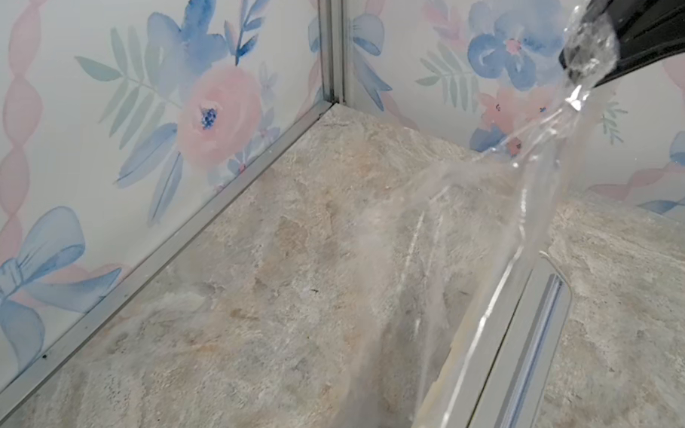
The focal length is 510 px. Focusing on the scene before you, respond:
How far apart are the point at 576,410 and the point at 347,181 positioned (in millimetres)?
368

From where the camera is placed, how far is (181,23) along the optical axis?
55.3cm

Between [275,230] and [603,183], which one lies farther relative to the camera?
[603,183]

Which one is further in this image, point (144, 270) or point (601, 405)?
point (144, 270)

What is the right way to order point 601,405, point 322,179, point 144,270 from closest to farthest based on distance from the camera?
1. point 601,405
2. point 144,270
3. point 322,179

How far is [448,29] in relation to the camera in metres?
0.69

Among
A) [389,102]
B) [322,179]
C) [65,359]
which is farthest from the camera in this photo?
[389,102]

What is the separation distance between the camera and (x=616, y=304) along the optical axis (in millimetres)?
524

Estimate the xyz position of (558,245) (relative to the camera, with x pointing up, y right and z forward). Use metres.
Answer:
(-0.035, 0.261, 0.584)

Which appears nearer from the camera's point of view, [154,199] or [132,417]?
[132,417]

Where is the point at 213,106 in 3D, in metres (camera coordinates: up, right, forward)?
(0.125, -0.153, 0.637)

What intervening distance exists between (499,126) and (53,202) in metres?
0.56

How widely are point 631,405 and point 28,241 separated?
56.1cm

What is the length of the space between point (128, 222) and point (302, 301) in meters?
0.20

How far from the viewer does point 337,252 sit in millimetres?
593

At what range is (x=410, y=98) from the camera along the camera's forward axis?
0.80 metres

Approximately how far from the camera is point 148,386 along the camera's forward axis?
49.1 cm

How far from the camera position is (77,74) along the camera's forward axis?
0.47m

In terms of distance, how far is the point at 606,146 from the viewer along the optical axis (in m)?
0.66

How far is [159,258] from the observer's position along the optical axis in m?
0.60

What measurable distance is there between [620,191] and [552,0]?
27.9 centimetres

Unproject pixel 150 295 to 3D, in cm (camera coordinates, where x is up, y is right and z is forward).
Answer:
(-7.6, -19.3, 56.0)

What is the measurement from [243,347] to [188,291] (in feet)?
0.30
